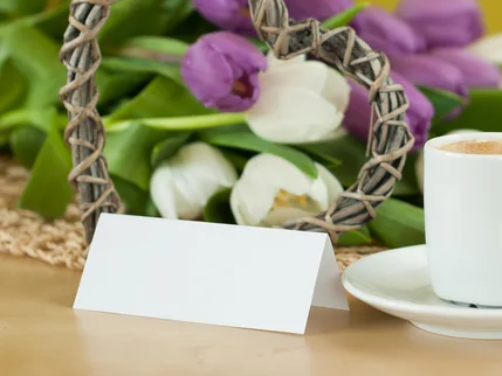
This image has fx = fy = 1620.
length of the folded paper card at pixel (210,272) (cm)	10.7
